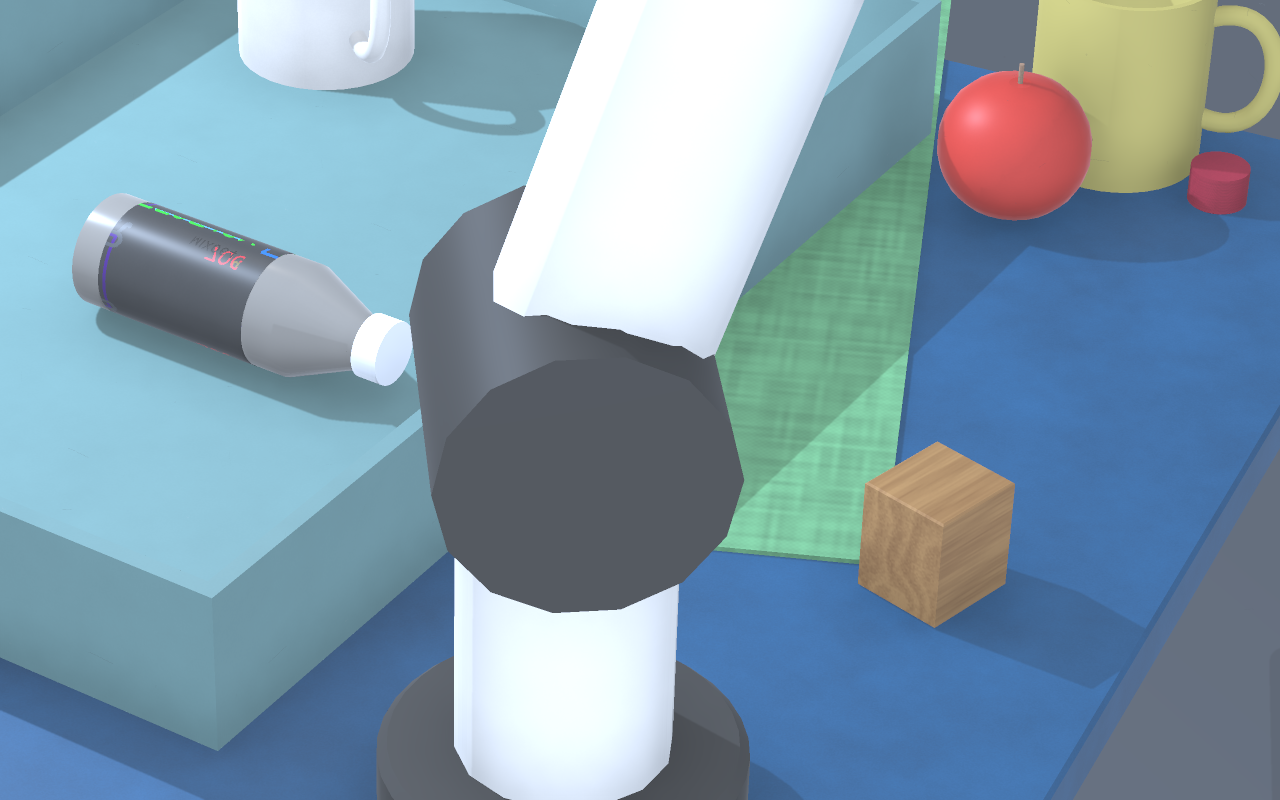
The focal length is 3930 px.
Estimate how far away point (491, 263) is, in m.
1.41
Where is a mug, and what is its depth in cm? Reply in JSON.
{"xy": [1146, 81], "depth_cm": 191.2}
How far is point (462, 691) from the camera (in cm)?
148.3
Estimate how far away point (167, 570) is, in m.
1.53
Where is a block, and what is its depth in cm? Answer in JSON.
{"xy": [935, 533], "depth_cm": 161.6}
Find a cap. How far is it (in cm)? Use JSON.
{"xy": [1218, 182], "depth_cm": 192.1}
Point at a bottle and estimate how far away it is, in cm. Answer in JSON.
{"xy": [232, 294], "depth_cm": 175.2}
